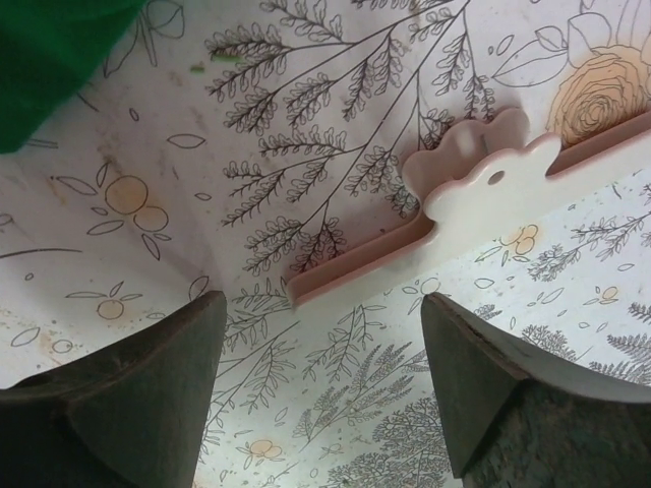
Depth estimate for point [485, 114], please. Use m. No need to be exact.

0.14

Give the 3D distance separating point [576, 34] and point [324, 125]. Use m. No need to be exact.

0.08

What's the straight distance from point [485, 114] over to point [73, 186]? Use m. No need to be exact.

0.13

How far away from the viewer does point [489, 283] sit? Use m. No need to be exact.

0.18

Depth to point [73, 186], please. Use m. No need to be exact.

0.12

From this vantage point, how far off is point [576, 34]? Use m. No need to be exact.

0.14

